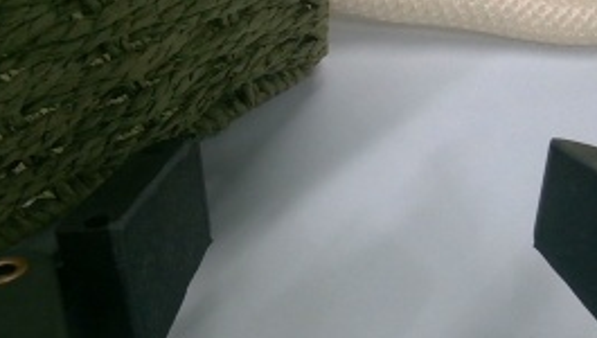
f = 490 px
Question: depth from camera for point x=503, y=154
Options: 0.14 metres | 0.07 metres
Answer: 0.14 metres

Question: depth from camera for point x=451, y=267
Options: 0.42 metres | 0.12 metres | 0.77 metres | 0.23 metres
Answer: 0.12 metres

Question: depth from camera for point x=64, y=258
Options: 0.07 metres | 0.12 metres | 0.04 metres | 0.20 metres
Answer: 0.07 metres

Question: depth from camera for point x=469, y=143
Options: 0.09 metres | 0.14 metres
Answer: 0.14 metres

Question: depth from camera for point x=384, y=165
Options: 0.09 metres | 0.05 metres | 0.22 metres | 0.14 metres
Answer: 0.14 metres

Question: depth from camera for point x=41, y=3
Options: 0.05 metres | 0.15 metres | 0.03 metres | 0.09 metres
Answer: 0.09 metres

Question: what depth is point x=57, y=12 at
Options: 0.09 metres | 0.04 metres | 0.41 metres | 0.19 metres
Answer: 0.09 metres

